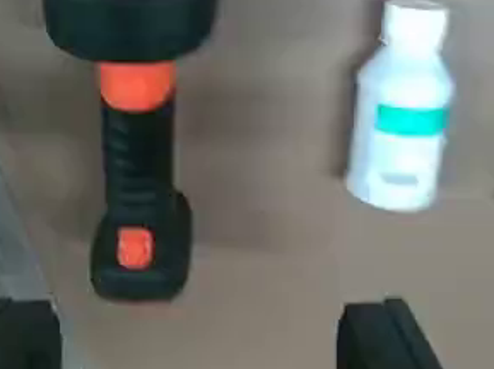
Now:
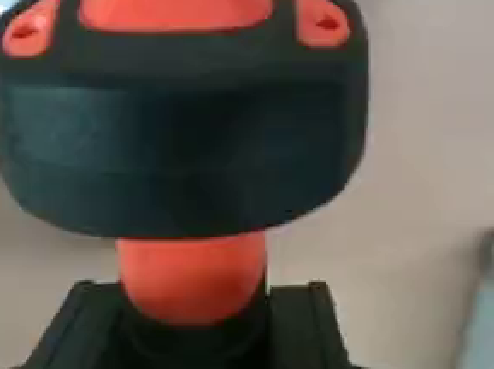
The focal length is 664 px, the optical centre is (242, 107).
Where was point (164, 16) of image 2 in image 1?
moved
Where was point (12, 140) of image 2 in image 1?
on the gripper
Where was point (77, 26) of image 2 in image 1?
on the gripper
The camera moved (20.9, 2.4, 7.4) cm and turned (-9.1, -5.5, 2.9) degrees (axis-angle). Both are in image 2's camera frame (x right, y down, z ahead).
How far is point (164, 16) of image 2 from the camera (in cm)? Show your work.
In image 1: it moved, so can't triangulate
Depth ≈ 9.4 cm
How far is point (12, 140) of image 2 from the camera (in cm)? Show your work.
In image 1: it moves with the camera, so can't triangulate
Depth ≈ 8.8 cm
